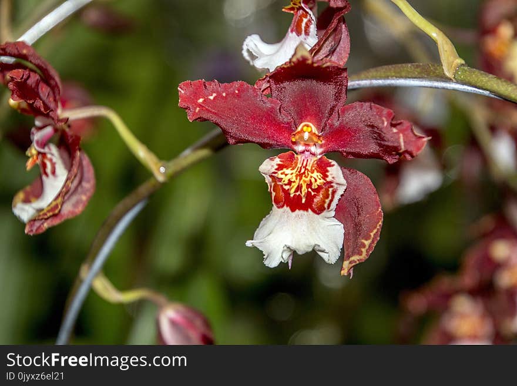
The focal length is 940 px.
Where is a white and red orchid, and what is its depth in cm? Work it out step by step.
Position in the image: (305, 169)
Opposite edges: (258, 81), (372, 248)
Apparent size = √((372 − 258)² + (248 − 81)²) = 202 px
Real size ≈ 5.5 cm
Depth = focal length × real size / apparent size = 940 × 5.5 / 202 = 25.6 cm
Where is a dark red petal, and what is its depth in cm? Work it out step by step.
Position in the image: (238, 112)
Opposite edges: (178, 87), (291, 133)
Apparent size = √((291 − 178)² + (133 − 87)²) = 122 px
Real size ≈ 3.2 cm
Depth = focal length × real size / apparent size = 940 × 3.2 / 122 = 24.7 cm
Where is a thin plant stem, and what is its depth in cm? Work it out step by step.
Position in the image: (124, 208)
Opposite edges: (57, 341), (214, 129)
Apparent size = √((214 − 57)² + (341 − 129)²) = 264 px
Real size ≈ 7.7 cm
Depth = focal length × real size / apparent size = 940 × 7.7 / 264 = 27.4 cm
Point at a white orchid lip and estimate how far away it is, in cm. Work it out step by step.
Position in the image: (300, 209)
Opposite edges: (289, 265), (308, 154)
Apparent size = √((308 − 289)² + (265 − 154)²) = 113 px
Real size ≈ 3.1 cm
Depth = focal length × real size / apparent size = 940 × 3.1 / 113 = 25.8 cm
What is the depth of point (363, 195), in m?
0.257
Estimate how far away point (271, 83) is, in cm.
24.9
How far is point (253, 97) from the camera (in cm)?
25.0
